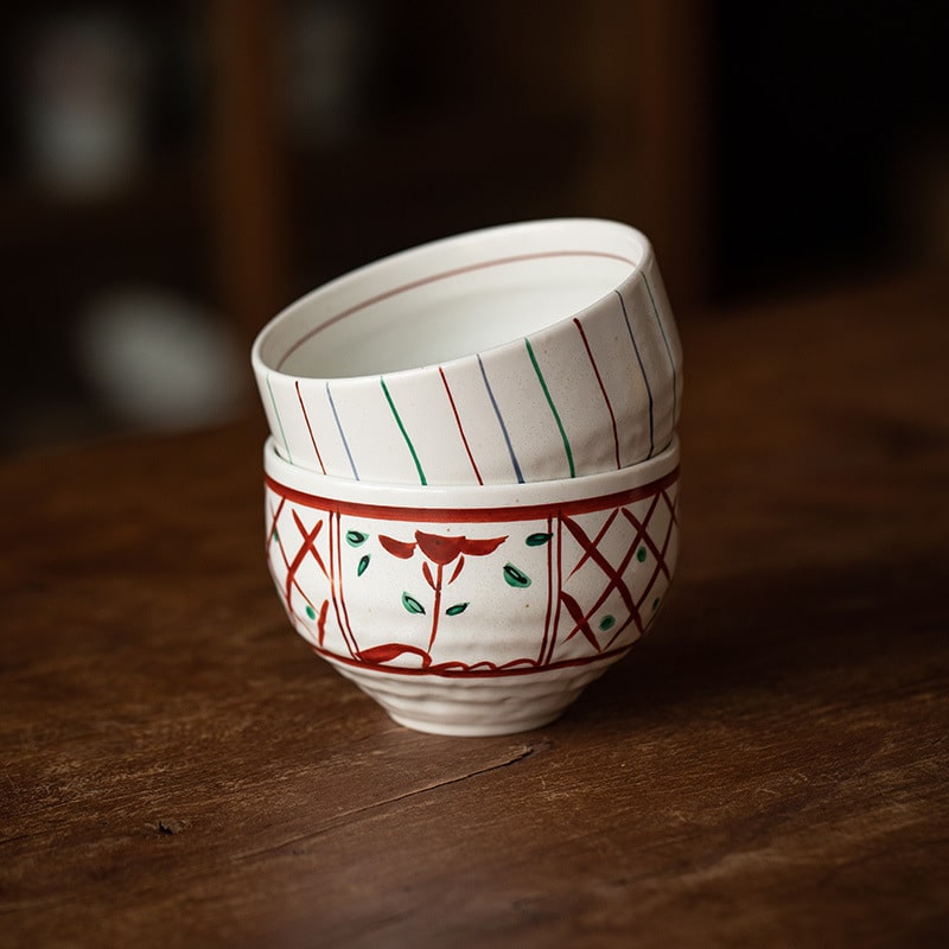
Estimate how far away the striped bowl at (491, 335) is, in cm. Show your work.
Endpoints: (259, 395), (676, 327)
Physical size ≈ 11.2 cm
Size in the image = √((676 − 259)² + (395 − 327)²) = 423 px
Focal length ≈ 2700 px
Depth = focal length × physical size ÷ size in the image = 2700 × 11.2 ÷ 423 = 71.5 cm
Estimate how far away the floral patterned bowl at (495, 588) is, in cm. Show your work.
Endpoints: (269, 567), (675, 567)
Physical size ≈ 11.1 cm
Size in the image = 675 − 269 = 406 px
Depth = focal length × physical size ÷ size in the image = 2700 × 11.1 ÷ 406 = 73.8 cm
